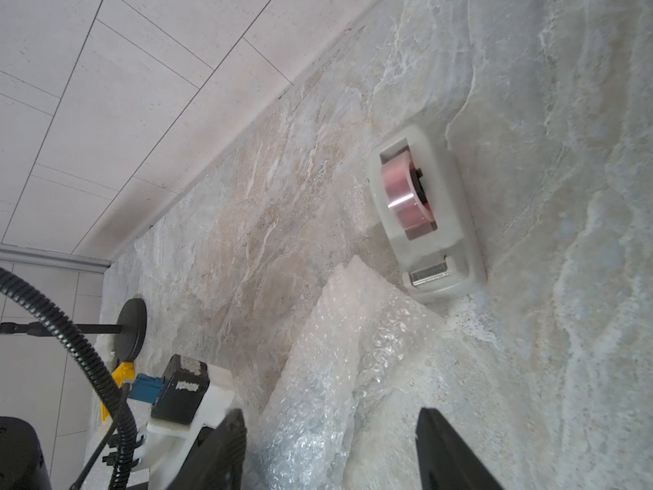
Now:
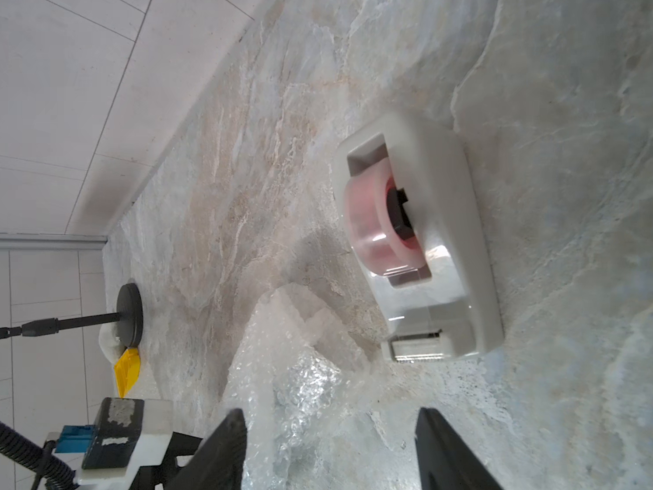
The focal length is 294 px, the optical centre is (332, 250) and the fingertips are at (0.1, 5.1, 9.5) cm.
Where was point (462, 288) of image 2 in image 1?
[459, 233]
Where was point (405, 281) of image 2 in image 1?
[419, 236]
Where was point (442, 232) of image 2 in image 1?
[445, 197]
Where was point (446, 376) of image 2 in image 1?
[446, 316]
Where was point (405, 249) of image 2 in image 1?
[423, 206]
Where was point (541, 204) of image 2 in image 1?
[505, 188]
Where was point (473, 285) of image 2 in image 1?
[466, 233]
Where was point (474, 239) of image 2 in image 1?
[465, 211]
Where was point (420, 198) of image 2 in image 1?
[431, 175]
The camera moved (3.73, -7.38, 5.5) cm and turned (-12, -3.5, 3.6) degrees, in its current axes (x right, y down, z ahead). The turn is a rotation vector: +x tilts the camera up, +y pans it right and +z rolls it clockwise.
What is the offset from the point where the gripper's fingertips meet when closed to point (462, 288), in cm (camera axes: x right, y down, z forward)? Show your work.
In image 1: (459, 233)
Lens distortion: small
Without the rotation = (459, 233) rotated by (12, 3.5, -3.6) degrees = (483, 159)
Parallax in y = 159 - 288 = -129 px
Pixels from centre = 159 - 250 = -91 px
Depth = (focal length * move down - pixels from centre * move ahead) / parallax = (294 * (-7.38) - (-91) * 5.5) / (-129) = (-2169.72 - (-500.5)) / (-129) = -1669.22 / (-129) = 12.9 cm
Right of the camera: about 5.7 cm
Down from the camera: about 1.5 cm
Offset = (right, down, depth) - fingertips = (5.7, 1.5, 12.9) - (0.1, 5.1, 9.5) = (5.6, -3.6, 3.4) cm
Between the fingers? no
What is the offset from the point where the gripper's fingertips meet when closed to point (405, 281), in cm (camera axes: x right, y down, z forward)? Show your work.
In image 1: (419, 236)
Lens distortion: small
Without the rotation = (419, 236) rotated by (12, 3.5, -3.6) degrees = (439, 165)
Parallax in y = 165 - 281 = -116 px
Pixels from centre = 165 - 250 = -85 px
Depth = (focal length * move down - pixels from centre * move ahead) / parallax = (294 * (-7.38) - (-85) * 5.5) / (-116) = (-2169.72 - (-467.5)) / (-116) = -1702.22 / (-116) = 14.7 cm
Right of the camera = (x - centre x) * depth / focal length = (405 - 332) * 14.7 / 294 = 3.6 cm
Down from the camera = (y - centre y) * depth / focal length = (281 - 250) * 14.7 / 294 = 1.6 cm
Offset = (right, down, depth) - fingertips = (3.6, 1.6, 14.7) - (0.1, 5.1, 9.5) = (3.5, -3.5, 5.2) cm
Between the fingers? no
